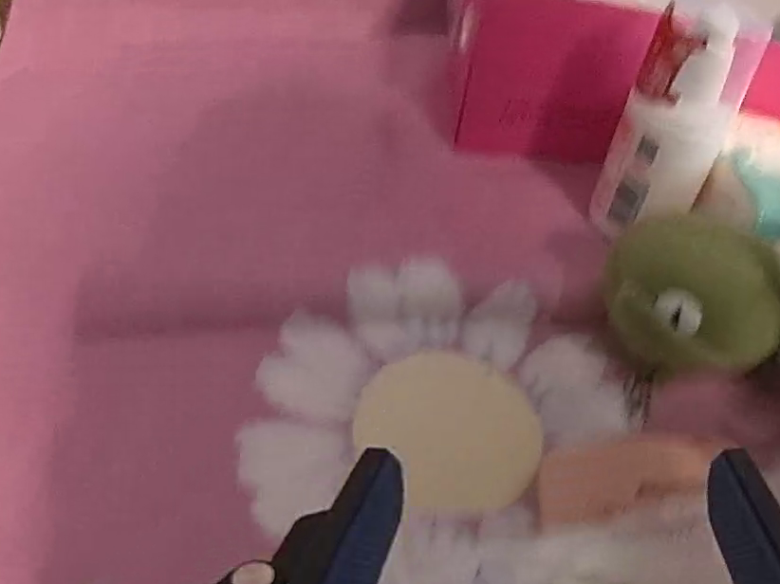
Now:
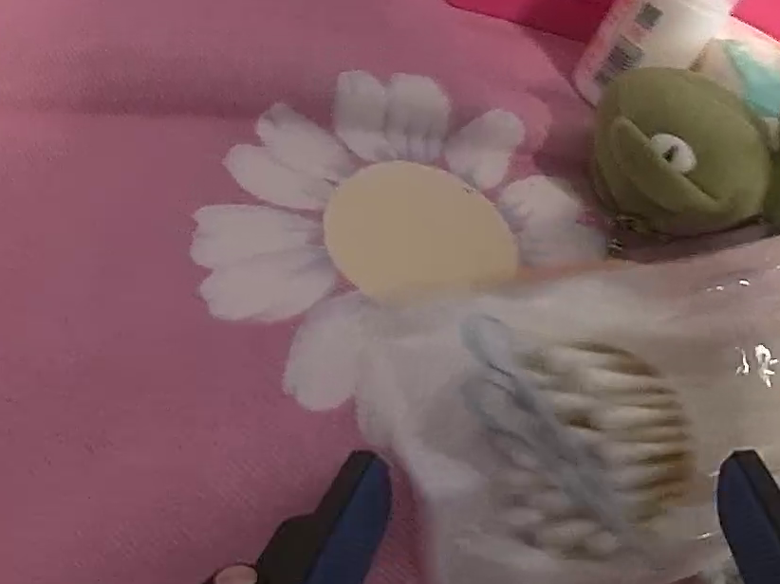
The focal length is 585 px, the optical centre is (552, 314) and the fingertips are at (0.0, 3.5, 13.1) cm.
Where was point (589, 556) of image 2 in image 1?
out of view
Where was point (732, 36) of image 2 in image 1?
[739, 145]
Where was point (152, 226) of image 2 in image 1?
[198, 453]
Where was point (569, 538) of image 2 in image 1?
out of view
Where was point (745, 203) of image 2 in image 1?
[759, 348]
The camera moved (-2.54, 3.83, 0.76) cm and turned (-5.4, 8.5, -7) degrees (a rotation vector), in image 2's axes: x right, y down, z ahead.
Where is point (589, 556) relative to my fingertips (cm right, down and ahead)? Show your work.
Same point in image 1: out of view, so can't triangulate
Depth by eye ≈ 12.2 cm
Right of the camera ≈ 0.8 cm
Down from the camera ≈ 5.4 cm
Offset = (right, down, depth) − fingertips = (0.8, 5.4, 12.2) − (0.0, 3.5, 13.1) = (0.8, 1.9, -0.9) cm
Between the fingers? maybe
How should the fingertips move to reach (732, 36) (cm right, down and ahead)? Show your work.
Same point in image 1: (739, 145)
Lens distortion: too large to triangulate
Depth by eye ≈ 23.9 cm
Right of the camera ≈ 8.3 cm
Down from the camera ≈ -12.8 cm
Offset = (right, down, depth) − fingertips = (8.3, -12.8, 23.9) − (0.0, 3.5, 13.1) = (8.3, -16.3, 10.8) cm
Between the fingers? no
